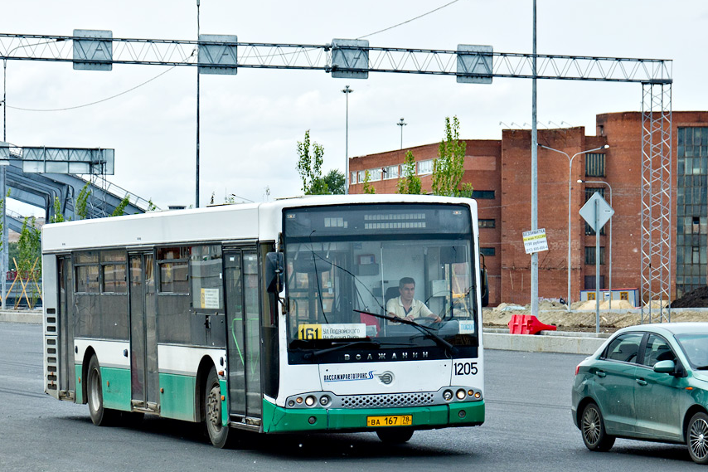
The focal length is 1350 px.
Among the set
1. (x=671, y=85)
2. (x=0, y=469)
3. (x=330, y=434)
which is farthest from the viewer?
(x=671, y=85)

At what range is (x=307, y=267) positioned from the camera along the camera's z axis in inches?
559

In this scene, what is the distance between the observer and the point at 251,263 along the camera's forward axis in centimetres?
1456

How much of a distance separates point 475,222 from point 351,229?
156cm

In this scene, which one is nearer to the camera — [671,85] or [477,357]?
[477,357]

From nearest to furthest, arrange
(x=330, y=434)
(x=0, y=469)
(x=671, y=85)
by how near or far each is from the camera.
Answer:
(x=0, y=469), (x=330, y=434), (x=671, y=85)

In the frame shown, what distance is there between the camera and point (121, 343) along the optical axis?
17.6 metres

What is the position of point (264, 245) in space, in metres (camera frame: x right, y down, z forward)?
(-0.95, 0.10, 14.36)

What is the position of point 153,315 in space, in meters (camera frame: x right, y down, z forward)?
(-2.50, 0.99, 16.71)

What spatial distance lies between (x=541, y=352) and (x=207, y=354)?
2356cm

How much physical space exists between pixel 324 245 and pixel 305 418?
6.05 ft

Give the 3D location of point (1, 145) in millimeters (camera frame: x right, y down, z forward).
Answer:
(-16989, -4359, 64346)

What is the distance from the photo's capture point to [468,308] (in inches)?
579

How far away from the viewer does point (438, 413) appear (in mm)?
14394

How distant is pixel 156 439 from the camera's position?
16.6 metres

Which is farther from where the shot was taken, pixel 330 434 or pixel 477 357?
pixel 330 434

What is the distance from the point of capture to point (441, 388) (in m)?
14.4

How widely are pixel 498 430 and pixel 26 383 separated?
12713 millimetres

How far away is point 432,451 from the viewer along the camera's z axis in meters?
15.2

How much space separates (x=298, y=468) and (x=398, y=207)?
305cm

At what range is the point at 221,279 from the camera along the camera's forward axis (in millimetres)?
15128

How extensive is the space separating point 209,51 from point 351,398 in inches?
925
